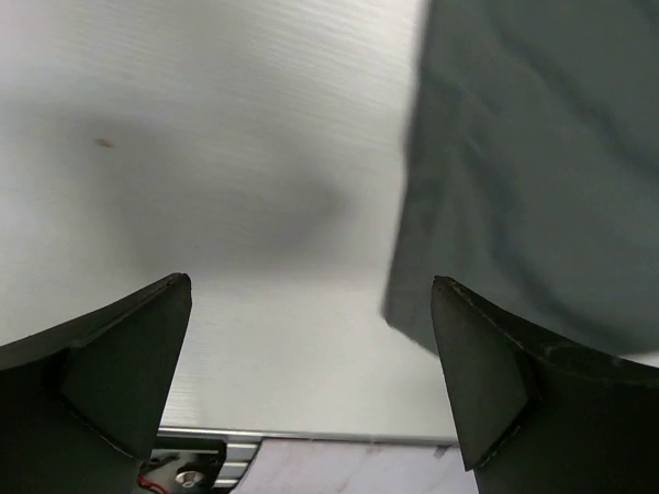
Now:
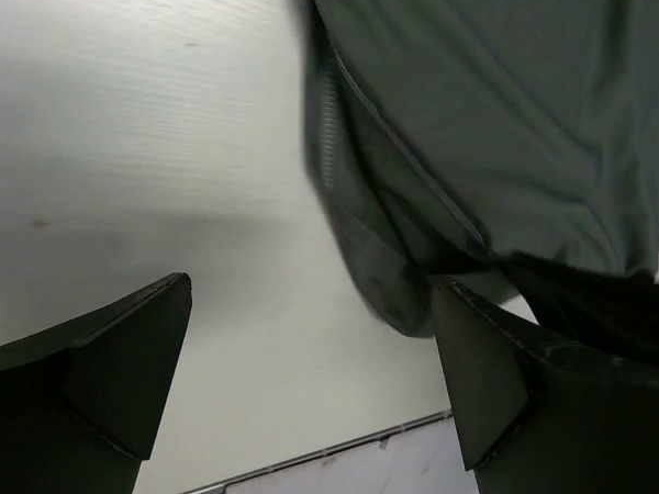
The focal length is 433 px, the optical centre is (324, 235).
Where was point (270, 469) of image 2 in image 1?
[312, 437]
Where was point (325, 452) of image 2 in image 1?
[373, 439]
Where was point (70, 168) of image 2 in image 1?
[135, 89]
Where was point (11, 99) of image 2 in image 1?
out of view
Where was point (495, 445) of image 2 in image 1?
on the gripper
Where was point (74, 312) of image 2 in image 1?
[130, 241]
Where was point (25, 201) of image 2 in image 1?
[87, 117]
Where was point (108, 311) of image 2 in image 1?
on the gripper
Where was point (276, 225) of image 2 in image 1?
[365, 198]
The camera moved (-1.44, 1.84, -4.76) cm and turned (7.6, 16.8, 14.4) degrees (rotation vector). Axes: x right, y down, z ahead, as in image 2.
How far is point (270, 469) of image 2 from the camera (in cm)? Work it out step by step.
Same point in image 1: (312, 437)
Lens distortion: small
Corrected for the turn = (312, 437) rotated by (-7.6, -16.8, -14.4) degrees = (241, 534)
Shift in y = 534 - 469 = 65 px
Pixels from centre = 534 - 235 = 299 px
Depth = (focal length * move down - pixels from centre * move ahead) / shift = (433 * 1.84 - 299 * (-4.76)) / 65 = (796.72 - (-1423.24)) / 65 = 2219.96 / 65 = 34.2 cm
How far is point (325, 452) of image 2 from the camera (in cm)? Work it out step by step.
Same point in image 1: (373, 439)
Lens distortion: small
Corrected for the turn = (373, 439) rotated by (-7.6, -16.8, -14.4) degrees = (306, 508)
Shift in y = 508 - 452 = 56 px
Pixels from centre = 508 - 235 = 273 px
Depth = (focal length * move down - pixels from centre * move ahead) / shift = (433 * 1.84 - 273 * (-4.76)) / 56 = (796.72 - (-1299.48)) / 56 = 2096.2 / 56 = 37.4 cm
